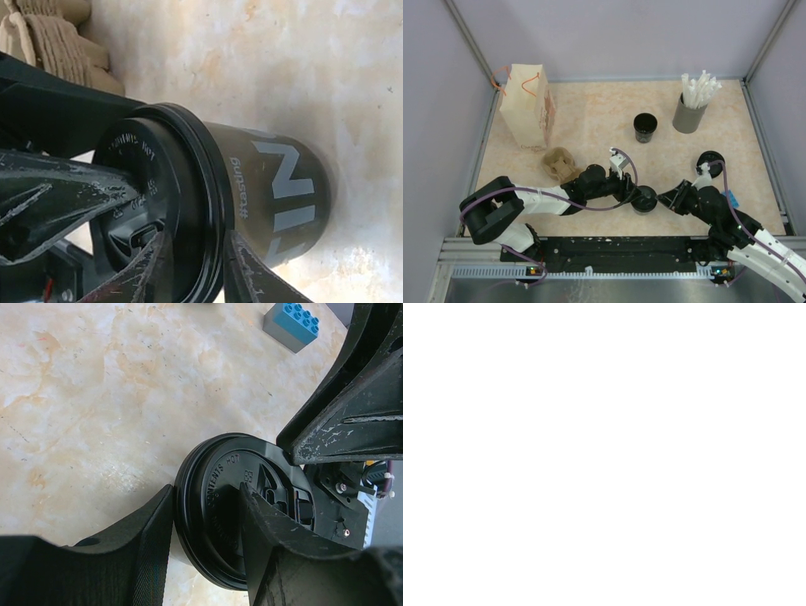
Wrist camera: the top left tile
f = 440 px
Can you tell how far the lid near (191, 175) is from the camera?
A) 16.3 cm
B) 28.2 cm
=> A) 16.3 cm
Tell me the distance from the viewpoint to the spot at (314, 31).
A) 23.2 cm
B) 49.6 cm
C) 106.2 cm
=> A) 23.2 cm
How far from the camera would you say the spot at (296, 113) is?
A) 13.6 cm
B) 7.6 cm
C) 42.8 cm
D) 24.1 cm
=> D) 24.1 cm
So how far away from us is the spot at (338, 80) in this picture?
A) 45.9 cm
B) 22.0 cm
=> B) 22.0 cm
